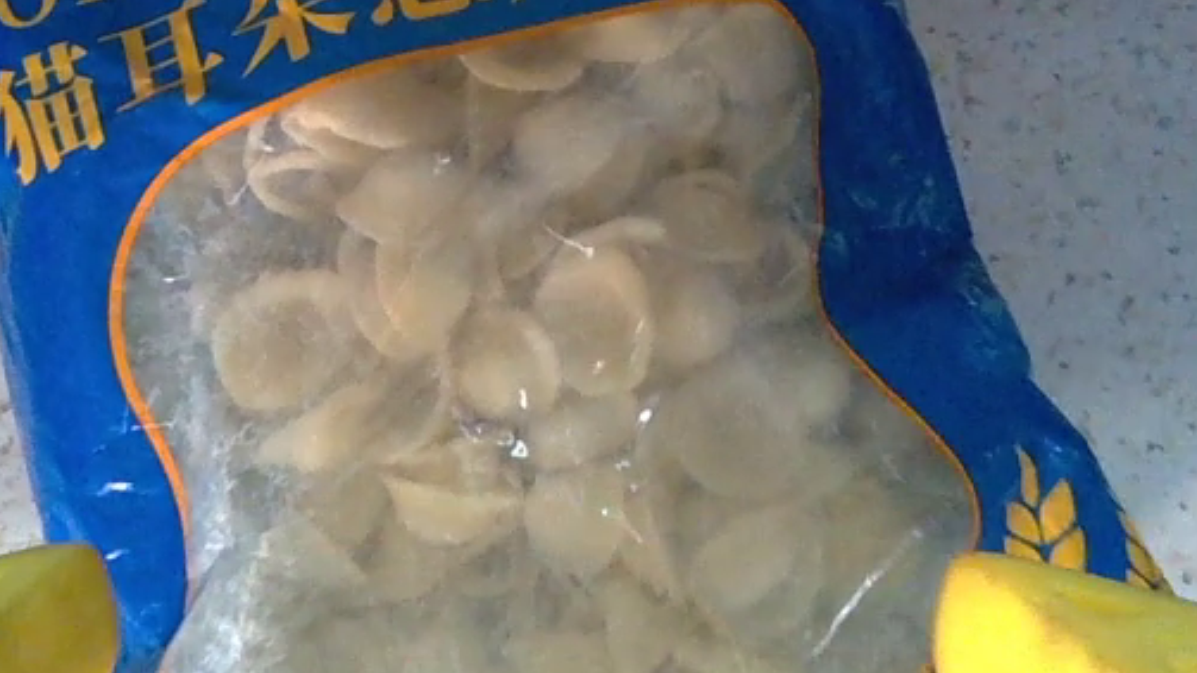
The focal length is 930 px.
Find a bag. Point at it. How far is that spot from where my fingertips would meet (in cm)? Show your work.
Where the fingertips would meet: at (519, 602), depth ~ 9.3 cm
Bag: at (420, 86), depth ~ 12.1 cm
Forward = object depth - fingertip depth = 12.1 - 9.3 = 2.8 cm
Right of the fingertips ~ -1.3 cm
Down from the fingertips ~ -5.7 cm
Total distance = sqrt(forward**2 + right**2 + down**2) = sqrt(2.8**2 + (-1.3)**2 + (-5.7)**2) = 6.5 cm
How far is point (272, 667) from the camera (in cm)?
12.3
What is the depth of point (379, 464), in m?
0.135
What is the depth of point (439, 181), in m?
0.133
